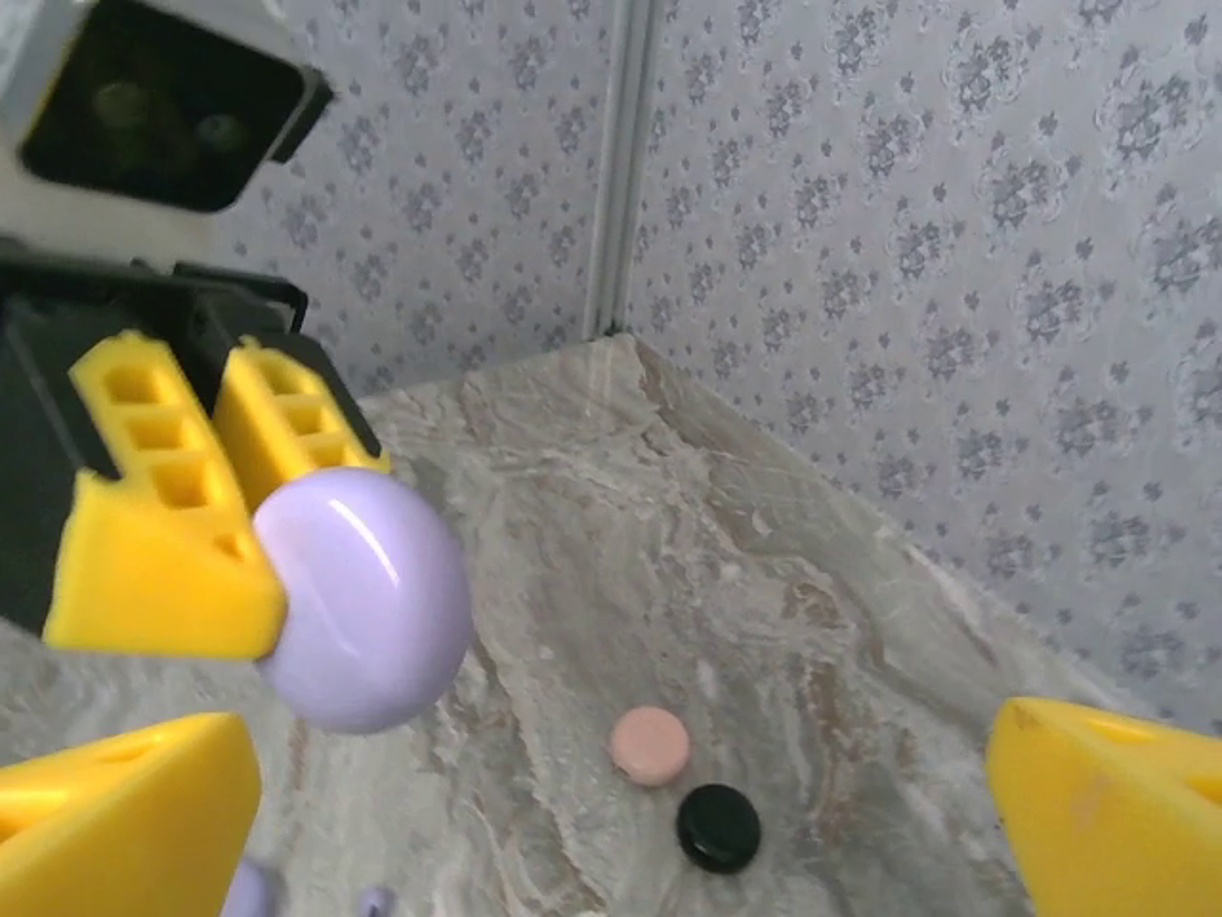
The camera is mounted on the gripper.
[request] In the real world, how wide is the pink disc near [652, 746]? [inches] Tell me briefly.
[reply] Close to 1.8 inches.
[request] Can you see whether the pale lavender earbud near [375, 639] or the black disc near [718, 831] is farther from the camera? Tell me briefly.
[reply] The more distant is the black disc.
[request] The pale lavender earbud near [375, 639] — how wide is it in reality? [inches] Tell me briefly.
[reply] I'd put it at 1.2 inches.
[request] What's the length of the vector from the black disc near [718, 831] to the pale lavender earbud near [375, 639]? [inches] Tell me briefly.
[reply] It comes to 14.0 inches.
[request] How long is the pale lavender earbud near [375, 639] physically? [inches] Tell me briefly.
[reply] It measures roughly 1.9 inches.
